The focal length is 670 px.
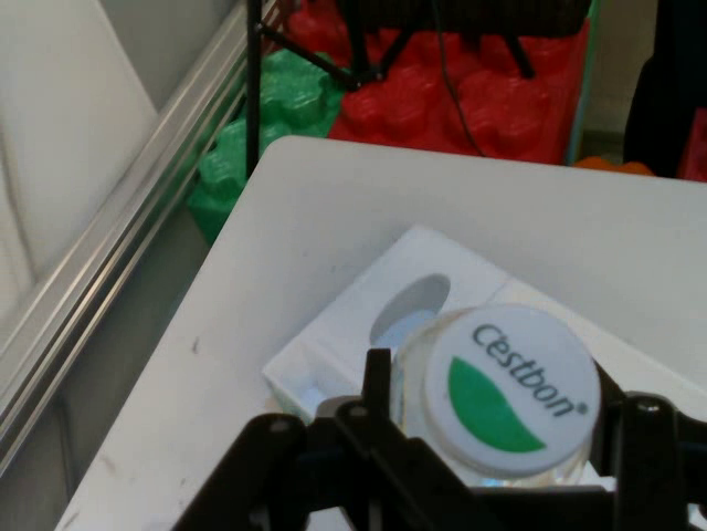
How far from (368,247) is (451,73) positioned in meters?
0.42

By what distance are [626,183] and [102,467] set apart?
0.57 meters

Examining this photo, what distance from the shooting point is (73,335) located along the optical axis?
0.75m

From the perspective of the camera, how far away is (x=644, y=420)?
12.7 cm

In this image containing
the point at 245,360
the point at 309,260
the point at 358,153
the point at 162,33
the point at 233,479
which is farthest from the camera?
the point at 162,33

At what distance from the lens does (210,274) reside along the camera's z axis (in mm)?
714

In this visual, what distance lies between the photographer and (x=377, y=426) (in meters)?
0.12

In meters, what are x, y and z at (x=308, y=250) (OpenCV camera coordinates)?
(-0.048, -0.015, 0.710)

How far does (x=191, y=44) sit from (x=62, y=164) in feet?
0.95

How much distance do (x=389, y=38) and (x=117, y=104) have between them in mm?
407

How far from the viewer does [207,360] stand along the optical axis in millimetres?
648

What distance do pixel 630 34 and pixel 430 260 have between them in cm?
129.1

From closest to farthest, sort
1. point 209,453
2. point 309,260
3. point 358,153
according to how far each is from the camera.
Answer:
1. point 209,453
2. point 309,260
3. point 358,153

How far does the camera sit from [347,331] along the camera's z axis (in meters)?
0.55

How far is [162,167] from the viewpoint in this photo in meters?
0.85

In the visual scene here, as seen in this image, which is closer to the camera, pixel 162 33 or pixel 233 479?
pixel 233 479

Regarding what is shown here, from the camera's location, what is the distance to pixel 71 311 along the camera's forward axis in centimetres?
74.5

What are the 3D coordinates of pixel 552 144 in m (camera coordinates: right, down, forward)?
(0.268, -0.163, 0.908)

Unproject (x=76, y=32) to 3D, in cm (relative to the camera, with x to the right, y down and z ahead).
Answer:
(-31.2, -26.1, 75.9)

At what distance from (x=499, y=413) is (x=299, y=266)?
560 millimetres

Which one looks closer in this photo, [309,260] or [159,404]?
[159,404]

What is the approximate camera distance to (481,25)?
0.98 m

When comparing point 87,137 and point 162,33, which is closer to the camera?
point 87,137
